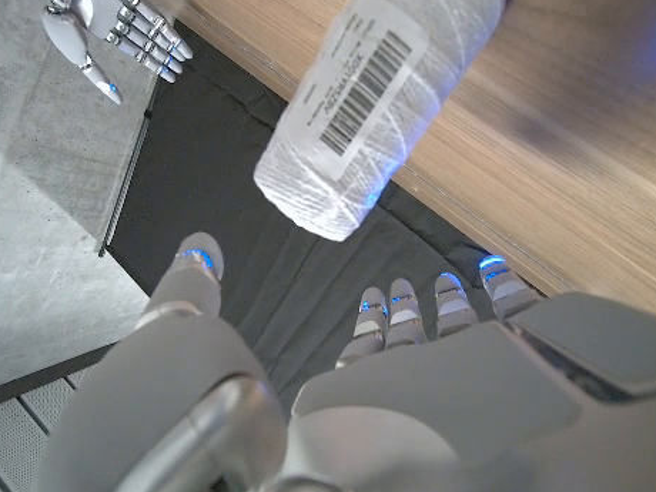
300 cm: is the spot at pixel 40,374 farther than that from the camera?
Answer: no
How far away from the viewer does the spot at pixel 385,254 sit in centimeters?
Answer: In camera coordinates, the spot at pixel 385,254 has a depth of 89.6 cm.
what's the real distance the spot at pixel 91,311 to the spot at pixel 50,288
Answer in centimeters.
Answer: A straight line from the spot at pixel 91,311 to the spot at pixel 50,288 would be 31.3 cm long.
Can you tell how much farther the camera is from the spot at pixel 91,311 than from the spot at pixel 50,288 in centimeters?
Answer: The depth gap between the spot at pixel 50,288 and the farther spot at pixel 91,311 is 27.6 cm.
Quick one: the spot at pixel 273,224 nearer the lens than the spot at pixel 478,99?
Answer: no
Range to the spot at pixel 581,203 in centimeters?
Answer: The z-distance from the camera to the spot at pixel 581,203 is 21.9 cm.
